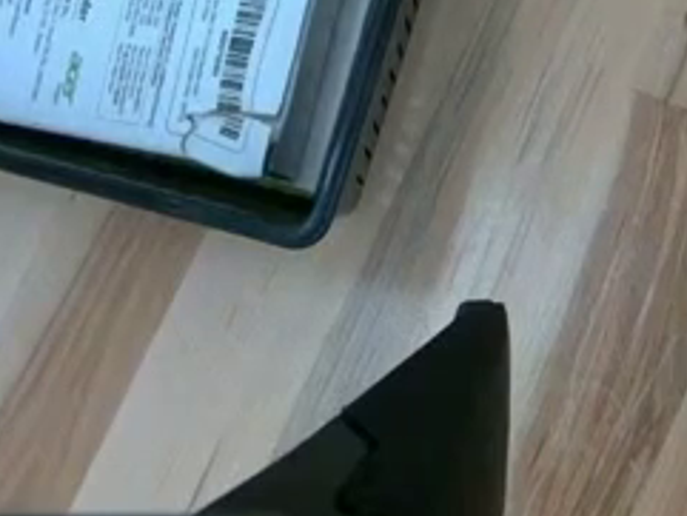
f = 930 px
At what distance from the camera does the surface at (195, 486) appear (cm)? 25.1 cm
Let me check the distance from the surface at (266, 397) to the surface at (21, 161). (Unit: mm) 82 mm
